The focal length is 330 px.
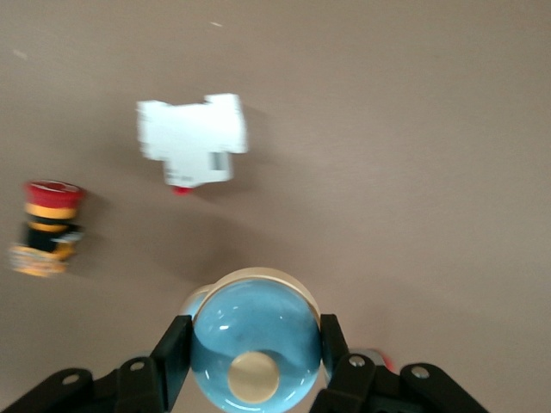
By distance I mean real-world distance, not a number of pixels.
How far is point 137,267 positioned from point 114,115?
0.136 metres

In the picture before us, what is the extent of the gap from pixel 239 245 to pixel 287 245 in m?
0.043

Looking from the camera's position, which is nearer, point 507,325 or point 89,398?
point 89,398

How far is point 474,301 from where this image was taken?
313 mm

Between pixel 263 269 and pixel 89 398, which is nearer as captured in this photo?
pixel 89 398

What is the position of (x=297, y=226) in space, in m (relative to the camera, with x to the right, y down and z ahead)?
(0.018, 0.017, 0.302)

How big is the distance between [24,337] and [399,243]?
14.24 inches

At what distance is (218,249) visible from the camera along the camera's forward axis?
11.97 inches

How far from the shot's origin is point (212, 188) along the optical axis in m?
0.297

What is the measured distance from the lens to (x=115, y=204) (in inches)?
11.69

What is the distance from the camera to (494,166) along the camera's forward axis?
29.6cm

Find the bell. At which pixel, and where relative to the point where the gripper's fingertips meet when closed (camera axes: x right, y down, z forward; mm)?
(256,344), offset (3, -7, -36)

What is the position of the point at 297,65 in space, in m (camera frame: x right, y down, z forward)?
(0.017, -0.121, 0.283)

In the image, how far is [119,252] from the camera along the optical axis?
303 mm

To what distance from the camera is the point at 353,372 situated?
0.107 m

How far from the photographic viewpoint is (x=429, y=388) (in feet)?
0.317

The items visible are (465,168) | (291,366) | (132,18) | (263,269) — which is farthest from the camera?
(465,168)

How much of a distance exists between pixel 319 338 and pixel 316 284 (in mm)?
168
